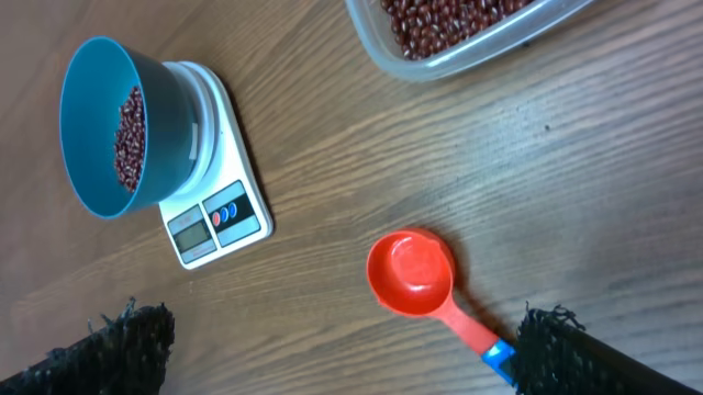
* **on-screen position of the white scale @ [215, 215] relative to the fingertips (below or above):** above
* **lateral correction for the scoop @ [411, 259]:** right
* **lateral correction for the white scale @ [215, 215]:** left
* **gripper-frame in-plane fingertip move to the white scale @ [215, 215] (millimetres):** left: 144, down: 106
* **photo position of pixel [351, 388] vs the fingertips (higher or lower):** lower
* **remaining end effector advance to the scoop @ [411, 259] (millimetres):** 156
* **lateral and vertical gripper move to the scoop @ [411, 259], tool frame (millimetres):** right: 47, down: 86
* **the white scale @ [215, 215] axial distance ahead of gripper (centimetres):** 26.4
